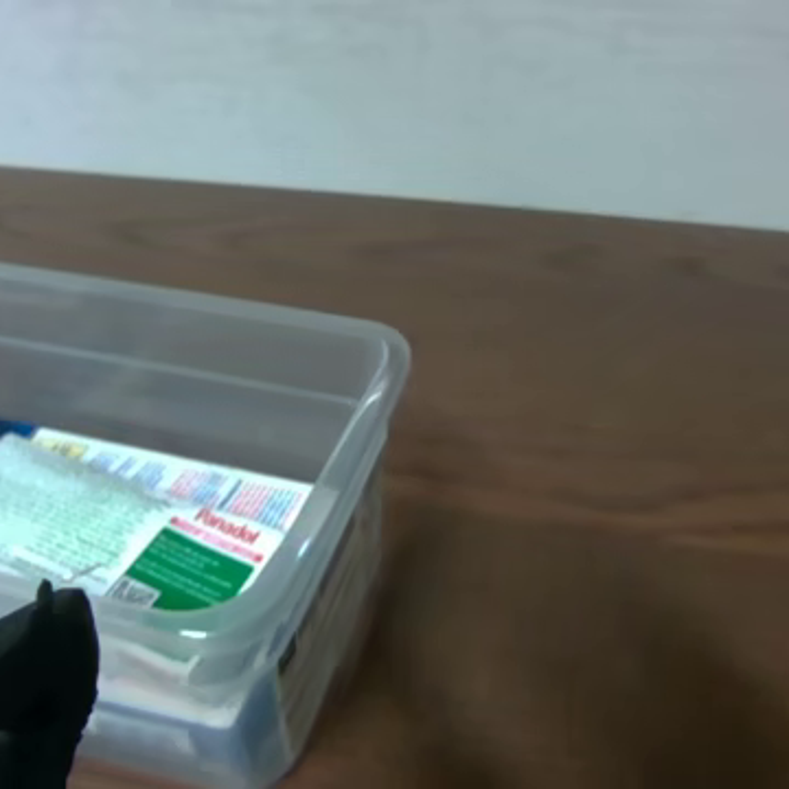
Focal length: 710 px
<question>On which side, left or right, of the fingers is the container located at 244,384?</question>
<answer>left</answer>
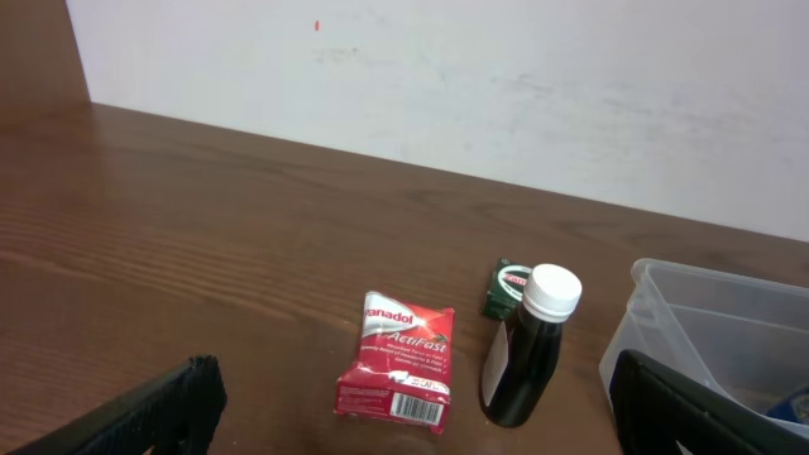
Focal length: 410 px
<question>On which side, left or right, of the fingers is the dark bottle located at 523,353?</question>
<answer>right</answer>
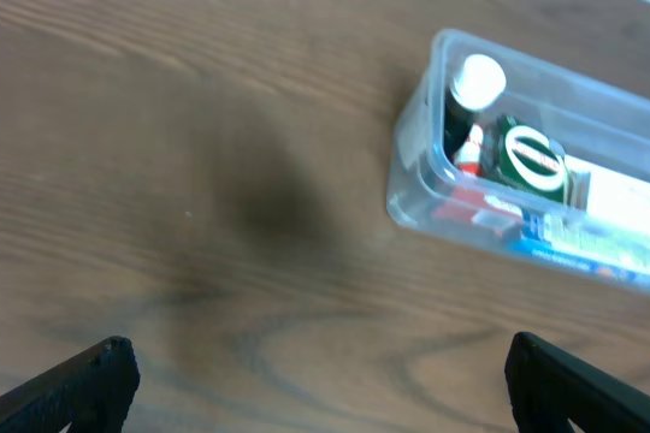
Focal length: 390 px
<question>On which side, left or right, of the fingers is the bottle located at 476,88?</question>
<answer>right</answer>
